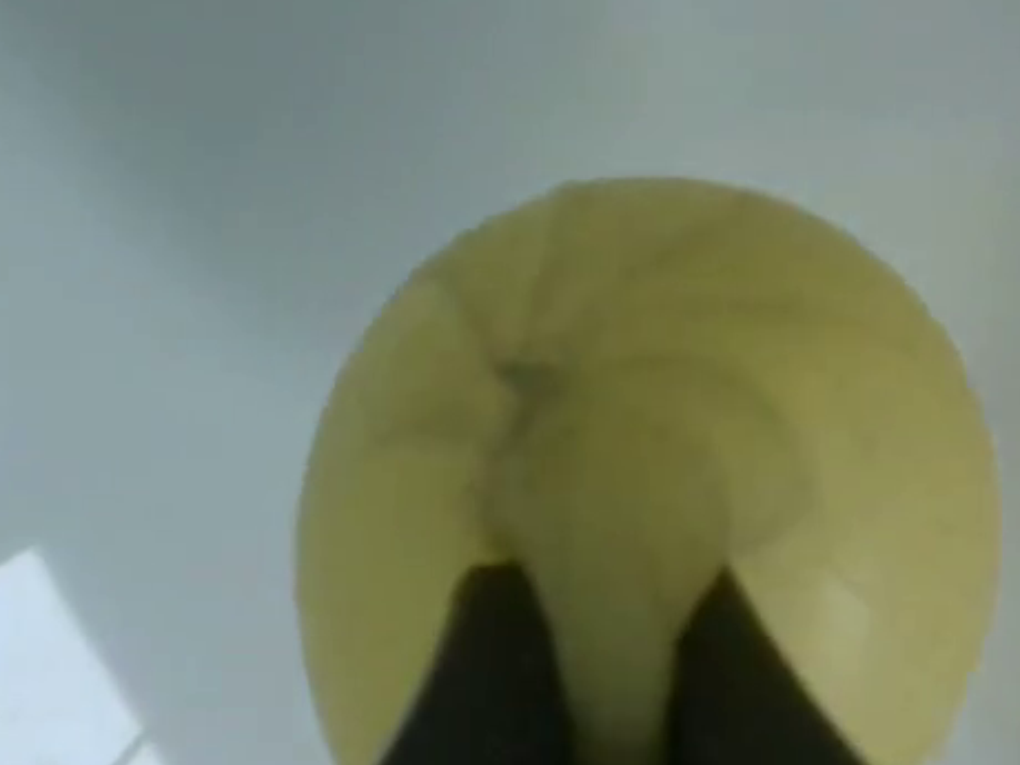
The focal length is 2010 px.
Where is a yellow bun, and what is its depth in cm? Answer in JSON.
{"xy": [653, 398], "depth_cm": 11.1}
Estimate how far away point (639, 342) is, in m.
0.117
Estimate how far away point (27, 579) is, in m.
0.202
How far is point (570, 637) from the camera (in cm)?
10.4
